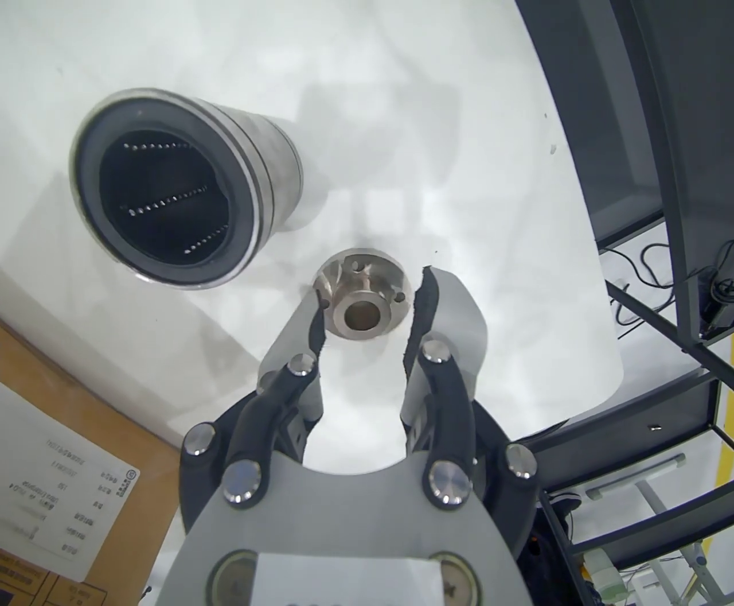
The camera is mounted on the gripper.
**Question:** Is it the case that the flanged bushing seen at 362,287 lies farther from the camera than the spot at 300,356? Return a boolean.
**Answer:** True

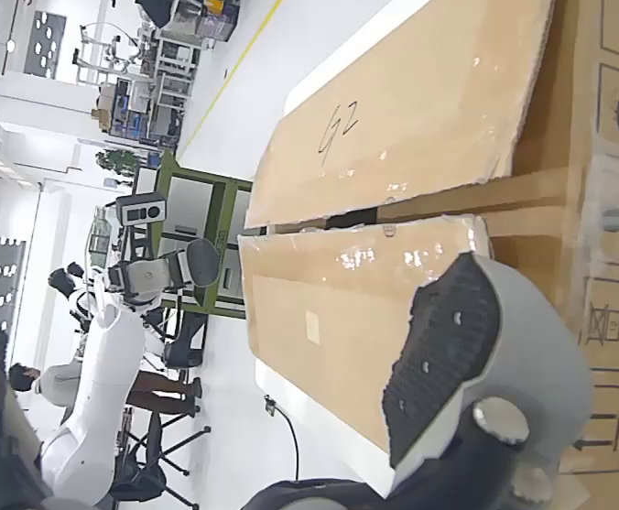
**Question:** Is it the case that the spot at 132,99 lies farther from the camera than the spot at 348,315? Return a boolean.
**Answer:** True

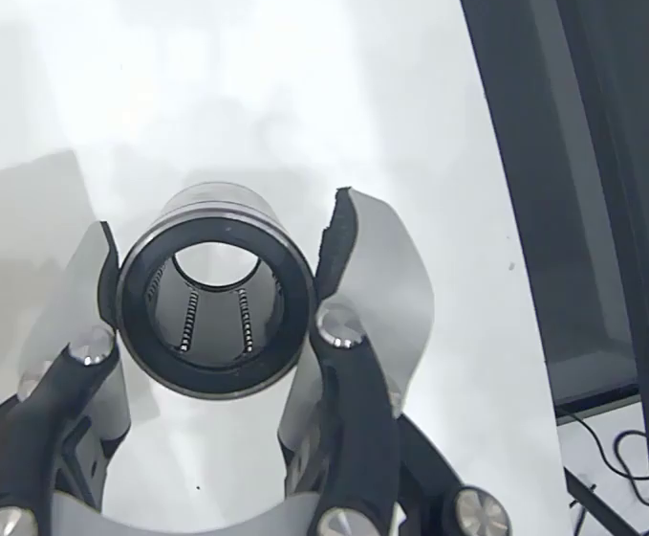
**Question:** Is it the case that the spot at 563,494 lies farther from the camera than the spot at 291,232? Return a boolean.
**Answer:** True

